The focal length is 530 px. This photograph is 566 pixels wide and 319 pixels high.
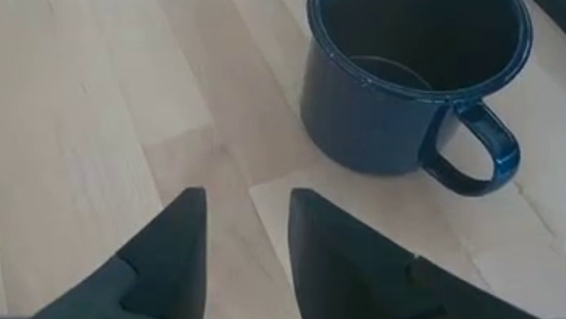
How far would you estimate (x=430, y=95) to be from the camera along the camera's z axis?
245 millimetres

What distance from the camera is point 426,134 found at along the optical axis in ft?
0.907

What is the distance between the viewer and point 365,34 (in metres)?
0.324

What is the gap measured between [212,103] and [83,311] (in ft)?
0.904

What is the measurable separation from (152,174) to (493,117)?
17.9 centimetres

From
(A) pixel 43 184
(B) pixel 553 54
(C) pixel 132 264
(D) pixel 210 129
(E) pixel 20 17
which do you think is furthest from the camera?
(B) pixel 553 54

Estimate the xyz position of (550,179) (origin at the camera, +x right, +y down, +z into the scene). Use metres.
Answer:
(0.150, 0.011, 0.327)

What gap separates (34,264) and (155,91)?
0.127 meters

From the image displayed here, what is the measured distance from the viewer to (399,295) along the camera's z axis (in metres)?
0.068

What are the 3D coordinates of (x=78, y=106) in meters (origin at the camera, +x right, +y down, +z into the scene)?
(-0.129, -0.033, 0.316)

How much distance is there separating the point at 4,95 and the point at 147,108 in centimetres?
9.4

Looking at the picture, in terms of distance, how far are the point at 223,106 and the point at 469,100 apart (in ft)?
0.474

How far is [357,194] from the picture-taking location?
0.310m

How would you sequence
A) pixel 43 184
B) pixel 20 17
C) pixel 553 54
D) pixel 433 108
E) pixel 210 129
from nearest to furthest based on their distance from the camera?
pixel 433 108 < pixel 43 184 < pixel 210 129 < pixel 20 17 < pixel 553 54

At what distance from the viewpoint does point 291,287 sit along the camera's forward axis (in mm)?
281

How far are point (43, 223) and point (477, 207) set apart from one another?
0.795 feet

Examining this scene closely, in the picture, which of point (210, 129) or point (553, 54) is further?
point (553, 54)

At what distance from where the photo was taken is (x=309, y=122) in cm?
31.8

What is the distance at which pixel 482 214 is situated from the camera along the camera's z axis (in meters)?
0.313

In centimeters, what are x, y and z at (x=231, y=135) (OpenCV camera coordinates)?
(-3.2, -1.4, 31.8)

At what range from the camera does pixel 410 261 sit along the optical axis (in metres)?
0.078

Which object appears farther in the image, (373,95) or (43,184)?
(43,184)

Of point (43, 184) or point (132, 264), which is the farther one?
point (43, 184)
